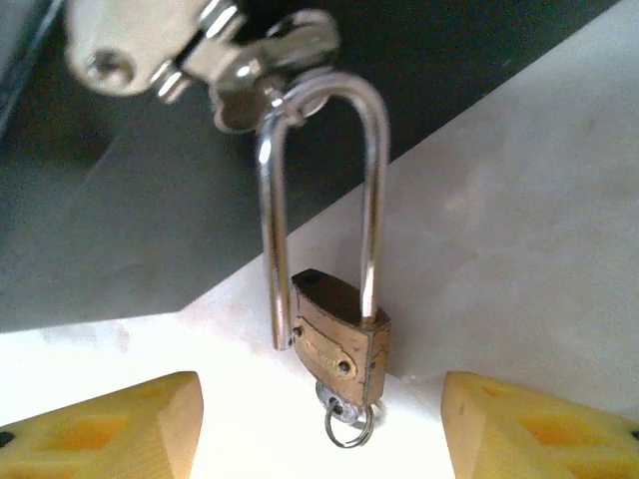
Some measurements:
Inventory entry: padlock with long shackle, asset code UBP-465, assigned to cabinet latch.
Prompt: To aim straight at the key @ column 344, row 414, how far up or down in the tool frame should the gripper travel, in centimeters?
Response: Down 2.2 centimeters.

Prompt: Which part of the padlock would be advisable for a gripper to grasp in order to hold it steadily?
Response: Its solid body

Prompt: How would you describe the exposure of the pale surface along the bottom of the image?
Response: Very bright and overexposed

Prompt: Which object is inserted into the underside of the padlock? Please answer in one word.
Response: Key

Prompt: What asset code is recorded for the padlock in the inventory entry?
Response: UBP-465

